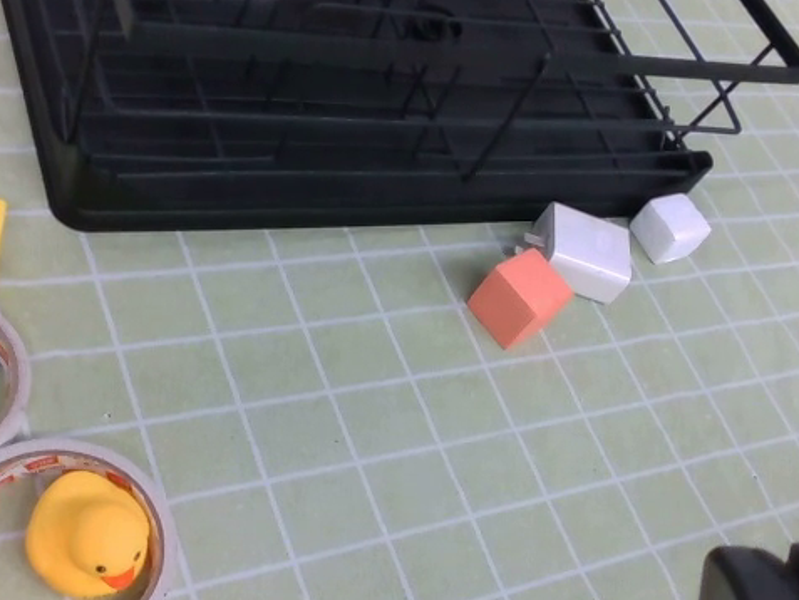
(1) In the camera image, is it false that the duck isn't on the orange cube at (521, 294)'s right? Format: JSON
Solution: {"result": "no"}
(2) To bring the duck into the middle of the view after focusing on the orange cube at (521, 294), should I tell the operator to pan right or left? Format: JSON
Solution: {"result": "left"}
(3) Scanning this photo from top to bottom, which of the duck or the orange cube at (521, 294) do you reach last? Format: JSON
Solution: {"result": "the duck"}
